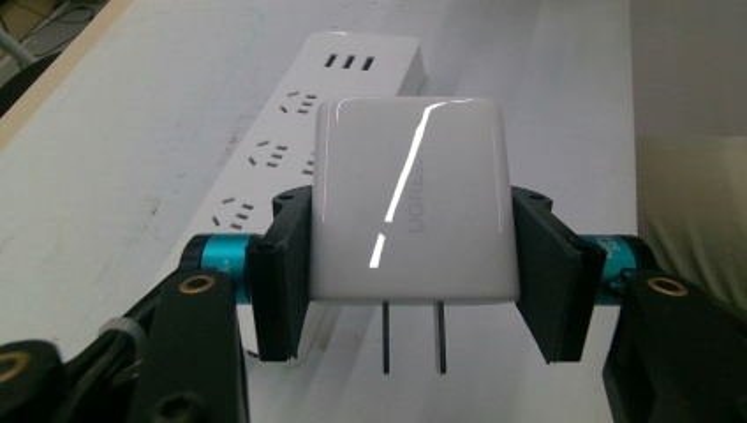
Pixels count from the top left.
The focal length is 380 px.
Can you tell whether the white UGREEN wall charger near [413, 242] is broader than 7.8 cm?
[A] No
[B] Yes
A
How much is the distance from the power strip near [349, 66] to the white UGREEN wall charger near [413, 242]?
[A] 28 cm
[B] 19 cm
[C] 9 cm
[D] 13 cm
B
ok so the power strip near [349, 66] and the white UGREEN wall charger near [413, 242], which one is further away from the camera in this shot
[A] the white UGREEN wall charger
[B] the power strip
B
